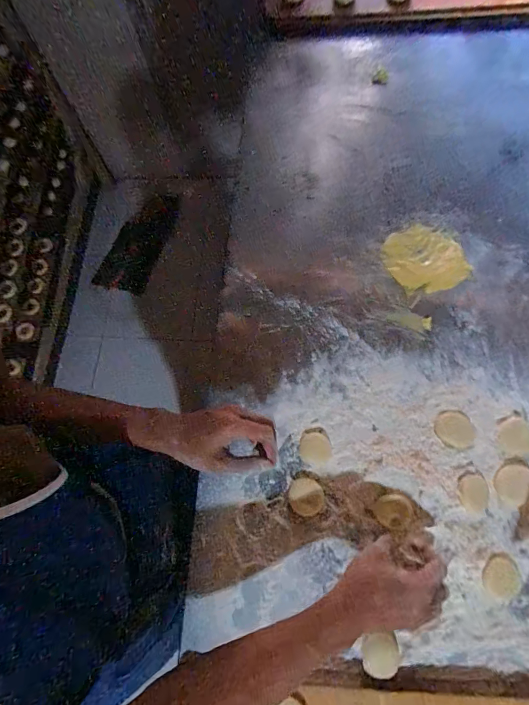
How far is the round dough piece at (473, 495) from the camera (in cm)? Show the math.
Endpoints: (473, 472), (473, 512)
Actual size ≈ 5.2 cm
Size in pixels = 512 − 472 = 40 px
Focal length ≈ 360 px
Distance from the camera = focal length × actual size ÷ size in pixels = 360 × 5.2 ÷ 40 = 46.8 cm
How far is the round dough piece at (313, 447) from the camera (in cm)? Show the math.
Endpoints: (313, 429), (313, 464)
Actual size ≈ 4.9 cm
Size in pixels = 464 − 429 = 35 px
Distance from the camera = focal length × actual size ÷ size in pixels = 360 × 4.9 ÷ 35 = 50.4 cm
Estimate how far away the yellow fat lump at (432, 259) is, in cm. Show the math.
Endpoints: (381, 259), (467, 259)
Actual size ≈ 13.9 cm
Size in pixels = 467 − 381 = 86 px
Distance from the camera = focal length × actual size ÷ size in pixels = 360 × 13.9 ÷ 86 = 58.2 cm
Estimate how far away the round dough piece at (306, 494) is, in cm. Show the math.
Endpoints: (306, 476), (306, 518)
Actual size ≈ 5.7 cm
Size in pixels = 518 − 476 = 42 px
Distance from the camera = focal length × actual size ÷ size in pixels = 360 × 5.7 ÷ 42 = 48.9 cm
